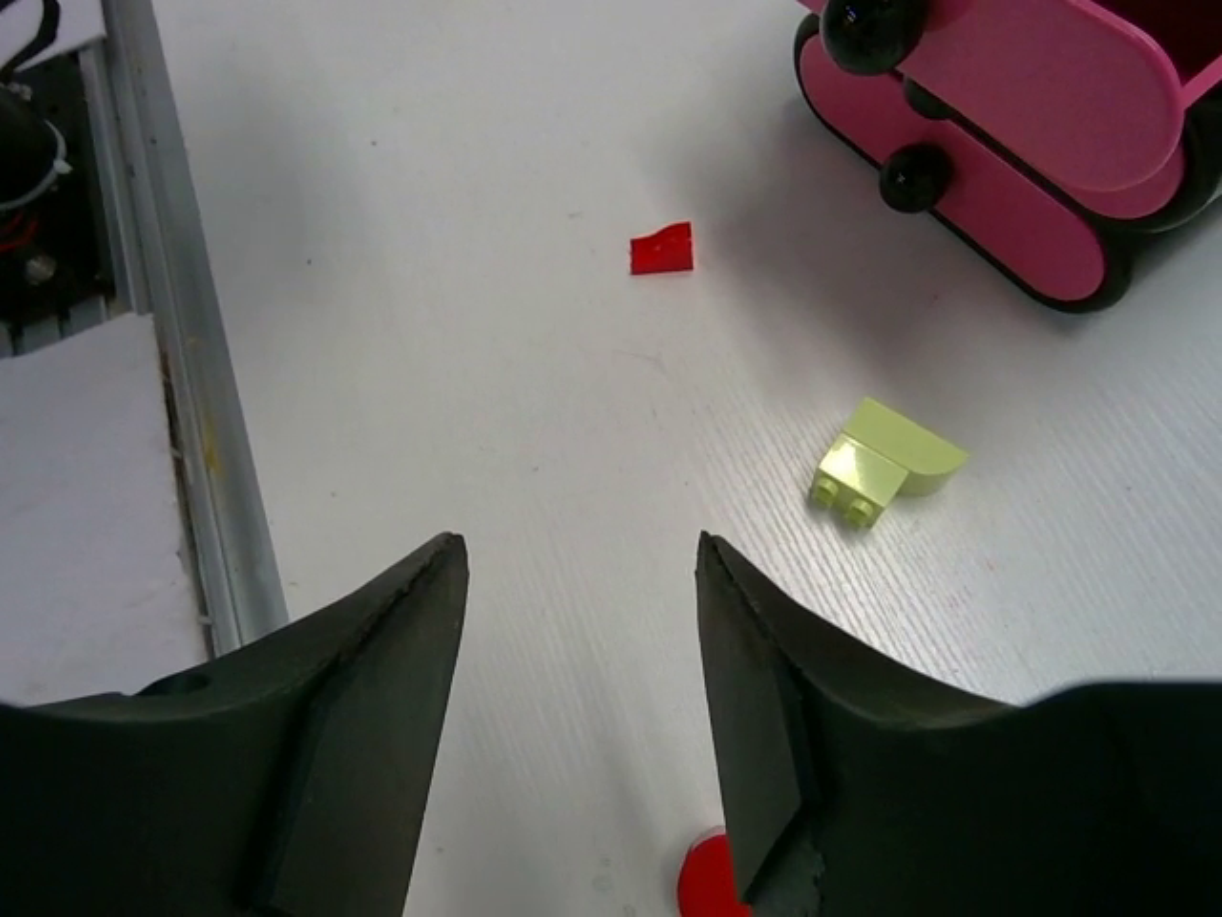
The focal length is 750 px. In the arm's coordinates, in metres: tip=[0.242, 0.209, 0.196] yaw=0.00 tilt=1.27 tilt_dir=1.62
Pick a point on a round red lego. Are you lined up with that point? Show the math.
Round red lego: pixel (707, 877)
Going straight down, the gripper lands at: (653, 665)
Offset right in the picture ≈ 0.021 m
Offset up in the picture ≈ -0.077 m
Picture right, in the arm's axes = (cos(yaw), sin(yaw)) = (cos(0.00), sin(0.00)) = (1.000, 0.000)
Picture up, in the arm's axes = (-sin(yaw), cos(yaw)) = (0.000, 1.000)
Move = offset right · picture right + offset up · picture up = 0.021 · (1.000, 0.000) + (-0.077) · (0.000, 1.000) = (0.021, -0.077) m
Goal = tip + move = (0.242, 0.209) + (0.021, -0.077) = (0.263, 0.132) m
Distance to move = √(0.021² + (-0.077)²) = 0.080 m
Lined up (within 0.02 m)? 0.080 ≥ 0.02, so no
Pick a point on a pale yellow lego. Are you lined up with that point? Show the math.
Pale yellow lego: pixel (884, 457)
Going straight down, the gripper lands at: (653, 665)
Offset right in the picture ≈ 0.097 m
Offset up in the picture ≈ 0.076 m
Picture right, in the arm's axes = (cos(yaw), sin(yaw)) = (cos(0.00), sin(0.00)) = (1.000, 0.000)
Picture up, in the arm's axes = (-sin(yaw), cos(yaw)) = (0.000, 1.000)
Move = offset right · picture right + offset up · picture up = 0.097 · (1.000, 0.000) + 0.076 · (0.000, 1.000) = (0.097, 0.076) m
Goal = tip + move = (0.242, 0.209) + (0.097, 0.076) = (0.339, 0.285) m
Distance to move = √(0.097² + 0.076²) = 0.123 m
Lined up (within 0.02 m)? 0.123 ≥ 0.02, so no
